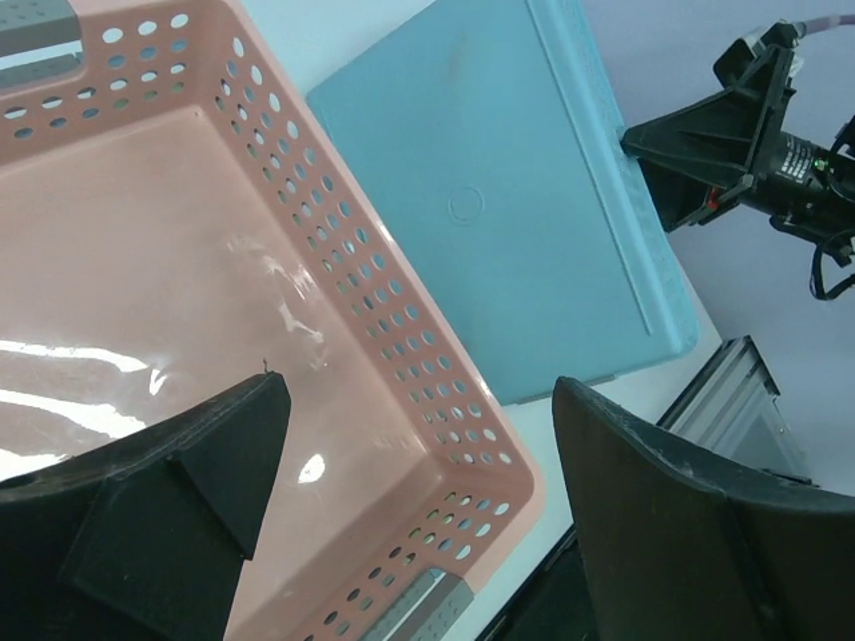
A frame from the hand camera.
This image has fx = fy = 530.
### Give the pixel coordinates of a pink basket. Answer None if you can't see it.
column 160, row 241

